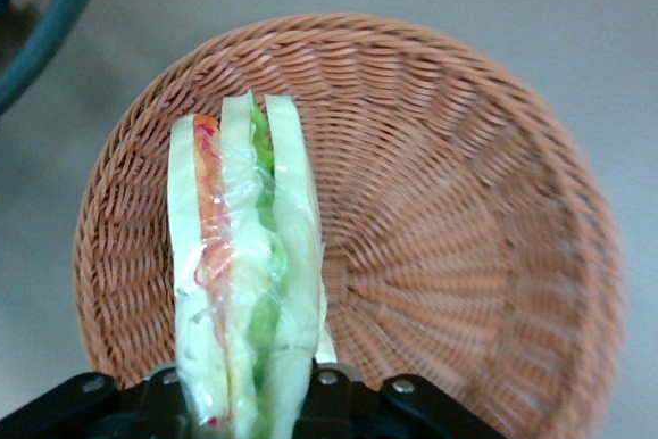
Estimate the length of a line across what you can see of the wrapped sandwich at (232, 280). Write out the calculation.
True size ≈ 3.9 cm
Opposite edges: (174, 284), (321, 276)
Size in pixels = √((321 − 174)² + (284 − 276)²) = 147 px
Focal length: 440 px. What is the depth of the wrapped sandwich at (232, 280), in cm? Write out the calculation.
Distance from the camera = focal length × true size / size in pixels = 440 × 3.9 / 147 = 11.7 cm
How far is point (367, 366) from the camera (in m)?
0.269
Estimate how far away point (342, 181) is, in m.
0.267
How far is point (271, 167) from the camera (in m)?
0.133
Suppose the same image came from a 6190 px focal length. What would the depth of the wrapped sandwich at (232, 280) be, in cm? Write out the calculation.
Distance from the camera = focal length × true size / size in pixels = 6190 × 3.9 / 147 = 164.2 cm
